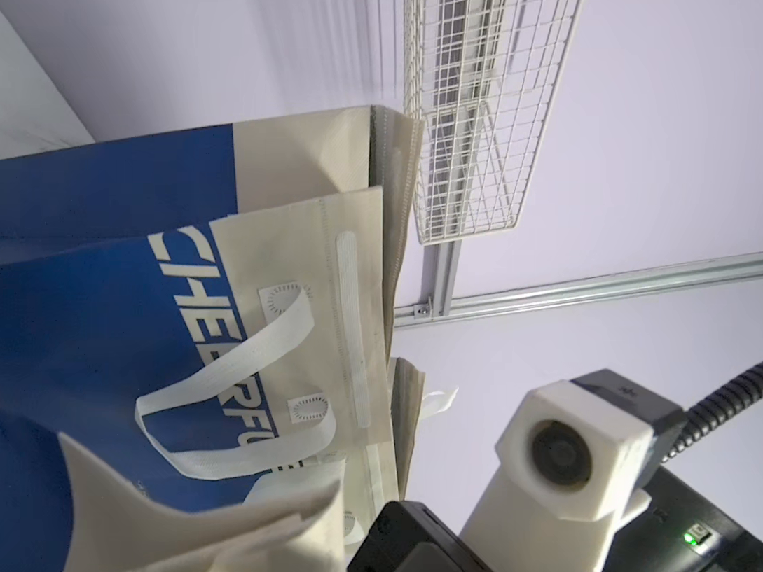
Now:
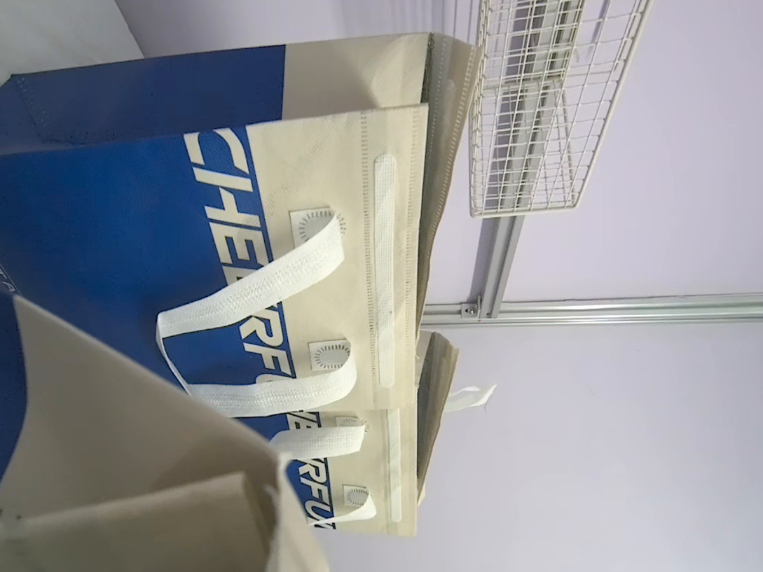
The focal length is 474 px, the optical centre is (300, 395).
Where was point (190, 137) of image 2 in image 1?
[154, 237]
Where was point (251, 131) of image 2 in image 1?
[214, 225]
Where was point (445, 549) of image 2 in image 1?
hidden
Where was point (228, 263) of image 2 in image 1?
[201, 341]
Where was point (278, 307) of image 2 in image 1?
[255, 375]
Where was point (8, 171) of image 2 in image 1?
out of view
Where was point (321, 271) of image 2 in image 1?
[294, 340]
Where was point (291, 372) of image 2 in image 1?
[271, 428]
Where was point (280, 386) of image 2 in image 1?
[264, 446]
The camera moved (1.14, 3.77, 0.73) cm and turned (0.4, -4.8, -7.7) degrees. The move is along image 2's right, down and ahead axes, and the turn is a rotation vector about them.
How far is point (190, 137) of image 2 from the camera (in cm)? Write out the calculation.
In image 1: (154, 237)
Lens distortion: small, but non-square pixels can throw off triangulation
Estimated depth ≈ 22.3 cm
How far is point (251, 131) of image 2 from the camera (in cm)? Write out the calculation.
In image 1: (214, 225)
Lens distortion: small, but non-square pixels can throw off triangulation
Estimated depth ≈ 22.0 cm
